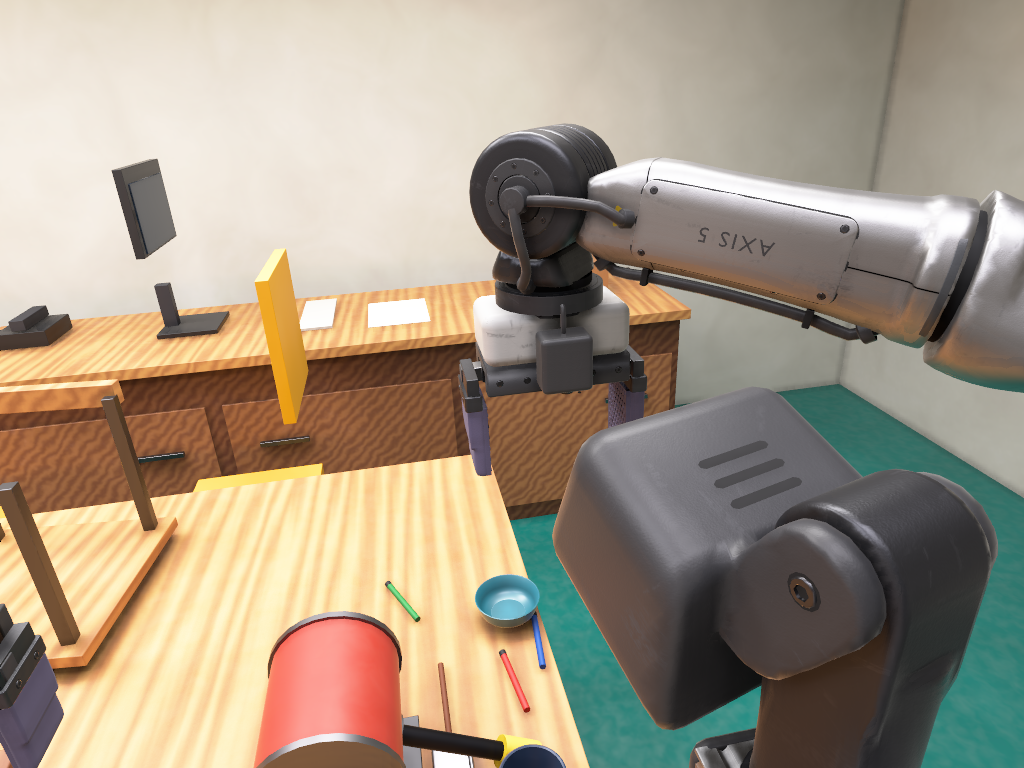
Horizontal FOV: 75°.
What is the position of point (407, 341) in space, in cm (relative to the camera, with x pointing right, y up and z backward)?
(-38.1, 15.5, -241.9)

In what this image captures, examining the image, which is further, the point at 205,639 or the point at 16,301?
the point at 16,301

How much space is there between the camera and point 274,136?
288.0cm

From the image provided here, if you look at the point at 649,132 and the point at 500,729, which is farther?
the point at 649,132

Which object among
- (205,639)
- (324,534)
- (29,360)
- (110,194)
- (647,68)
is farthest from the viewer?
(647,68)

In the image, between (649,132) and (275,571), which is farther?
(649,132)

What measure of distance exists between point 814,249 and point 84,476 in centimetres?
273.1

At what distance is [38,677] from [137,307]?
3.094 metres

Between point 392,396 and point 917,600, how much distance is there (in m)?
2.437

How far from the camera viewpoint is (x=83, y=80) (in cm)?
267.0

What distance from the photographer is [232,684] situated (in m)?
1.158

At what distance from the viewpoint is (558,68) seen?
2.991 meters

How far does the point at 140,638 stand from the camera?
4.158ft

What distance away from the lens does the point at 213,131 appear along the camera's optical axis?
282.8 centimetres

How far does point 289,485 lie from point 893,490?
5.695 feet

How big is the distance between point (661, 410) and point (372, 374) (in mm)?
1197

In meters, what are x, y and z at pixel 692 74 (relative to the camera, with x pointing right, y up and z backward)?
(0.848, 1.454, -3.113)

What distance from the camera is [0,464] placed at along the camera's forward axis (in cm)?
234.3

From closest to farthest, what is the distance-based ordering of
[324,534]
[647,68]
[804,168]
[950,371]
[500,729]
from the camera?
[950,371]
[500,729]
[324,534]
[647,68]
[804,168]

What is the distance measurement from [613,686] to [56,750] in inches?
58.59

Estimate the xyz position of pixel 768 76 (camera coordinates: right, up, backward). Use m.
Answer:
(1.232, 1.477, -3.184)

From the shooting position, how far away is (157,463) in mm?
2452

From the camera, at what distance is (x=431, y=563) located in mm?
1431
